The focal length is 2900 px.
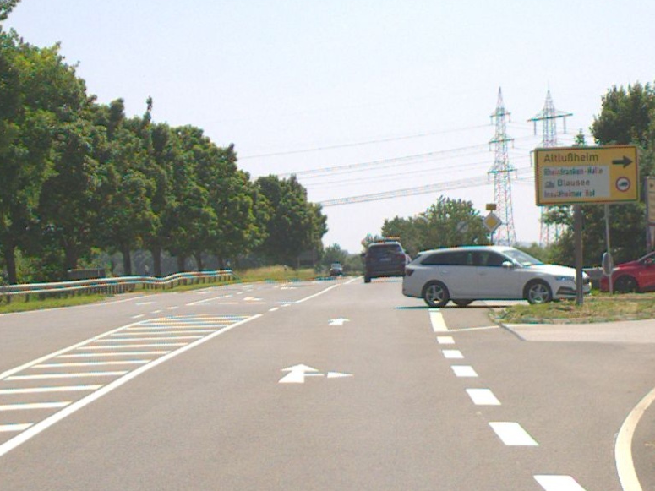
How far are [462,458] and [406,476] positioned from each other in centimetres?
177

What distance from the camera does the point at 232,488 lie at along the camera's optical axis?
17.9m

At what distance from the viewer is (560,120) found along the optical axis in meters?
63.3

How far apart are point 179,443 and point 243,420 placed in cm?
252

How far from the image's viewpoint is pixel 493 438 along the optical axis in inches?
902

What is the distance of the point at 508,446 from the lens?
21997 mm

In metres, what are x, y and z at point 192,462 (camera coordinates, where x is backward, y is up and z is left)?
(-20.05, -1.50, 0.93)

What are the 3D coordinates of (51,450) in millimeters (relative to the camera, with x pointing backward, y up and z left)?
(-20992, -1474, 2001)

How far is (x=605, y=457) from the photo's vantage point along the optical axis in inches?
826

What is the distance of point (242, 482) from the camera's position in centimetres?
1855

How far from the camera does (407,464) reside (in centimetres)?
2006

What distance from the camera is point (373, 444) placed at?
22061 mm

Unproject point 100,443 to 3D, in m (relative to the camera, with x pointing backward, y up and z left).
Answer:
(-21.91, -1.49, 1.72)

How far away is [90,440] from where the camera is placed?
22.0m
